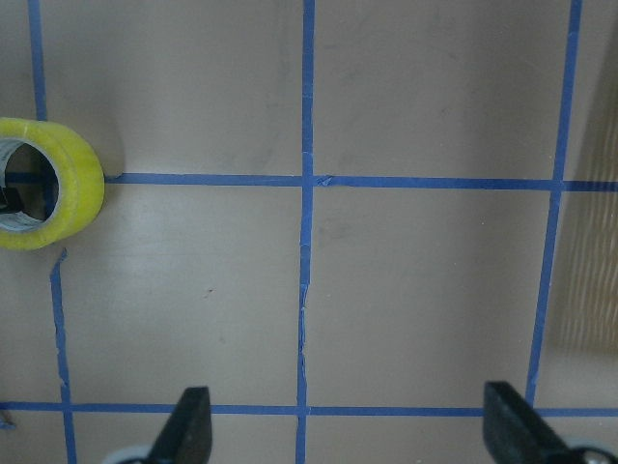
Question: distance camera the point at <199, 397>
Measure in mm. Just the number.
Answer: 135

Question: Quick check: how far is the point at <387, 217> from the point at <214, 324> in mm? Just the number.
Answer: 201

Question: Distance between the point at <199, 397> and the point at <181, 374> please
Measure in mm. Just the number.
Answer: 354

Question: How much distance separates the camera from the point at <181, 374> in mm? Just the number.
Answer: 461

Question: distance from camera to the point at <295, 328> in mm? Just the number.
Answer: 452

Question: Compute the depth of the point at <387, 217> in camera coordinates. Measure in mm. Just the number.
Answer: 432

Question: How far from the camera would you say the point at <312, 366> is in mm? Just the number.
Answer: 461

